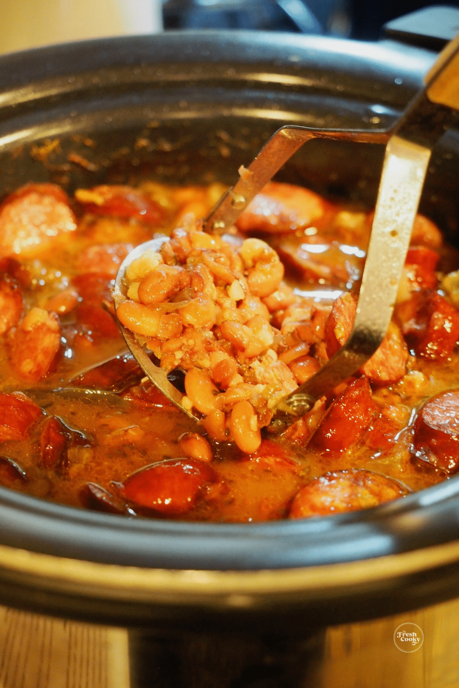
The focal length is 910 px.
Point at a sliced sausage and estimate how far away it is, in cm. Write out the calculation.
Location: (343, 493)
Edges: (292, 503), (404, 488)
Apparent span = √((404 − 292)² + (503 − 488)²) = 113 px
Actual span ≈ 4.0 cm
Depth = focal length × actual span ÷ apparent span = 910 × 4.0 ÷ 113 = 32.2 cm
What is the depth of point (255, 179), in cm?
39.2
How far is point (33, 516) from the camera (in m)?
0.27
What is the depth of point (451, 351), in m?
0.41
